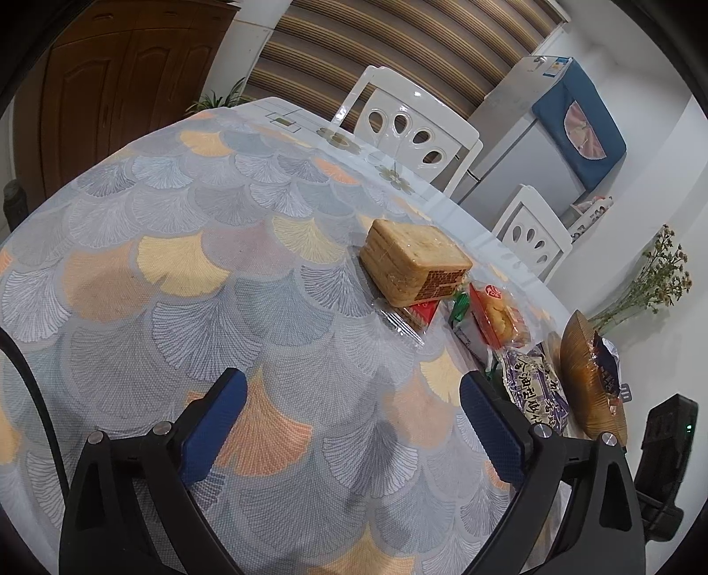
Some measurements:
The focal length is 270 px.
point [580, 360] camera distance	10.4 inches
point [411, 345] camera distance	7.1 inches
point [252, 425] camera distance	3.8 inches
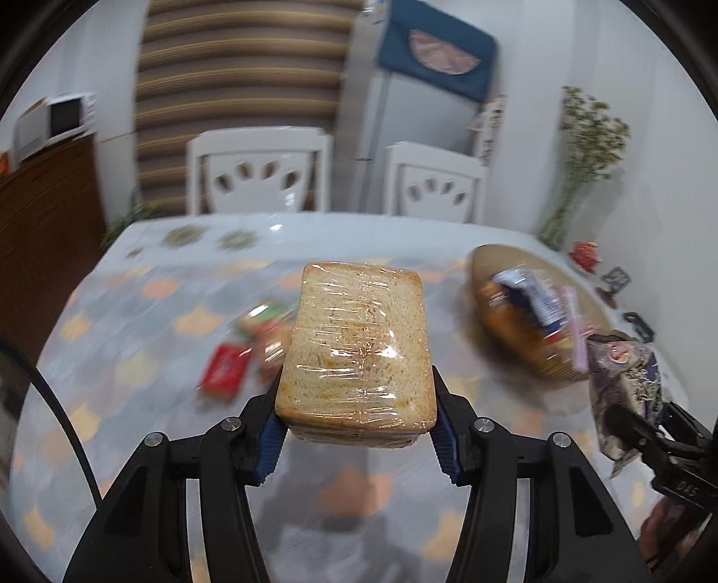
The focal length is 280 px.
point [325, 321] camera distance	4.1 inches
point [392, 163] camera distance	25.5 inches
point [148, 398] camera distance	7.3 inches
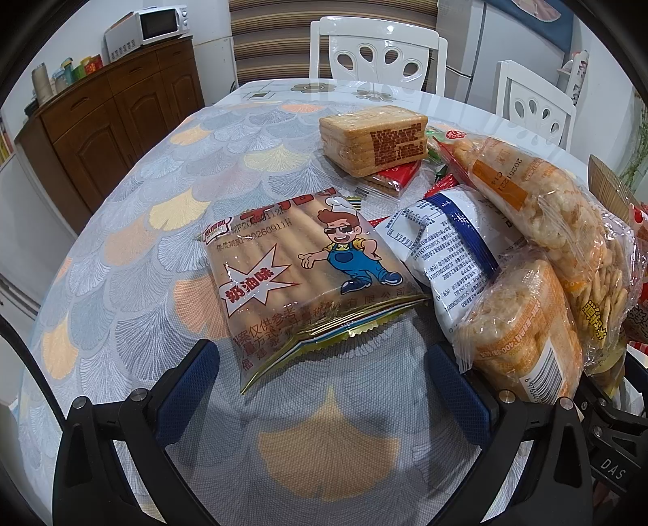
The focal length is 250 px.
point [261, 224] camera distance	4.4 inches
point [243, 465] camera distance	2.9 inches
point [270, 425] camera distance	3.4 inches
